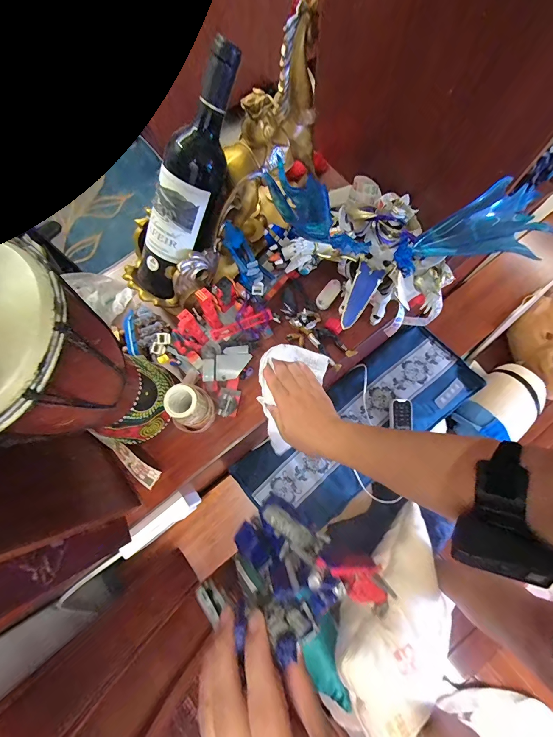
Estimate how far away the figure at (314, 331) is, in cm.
49.2
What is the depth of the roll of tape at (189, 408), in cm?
43.2
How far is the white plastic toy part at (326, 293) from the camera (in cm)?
51.9
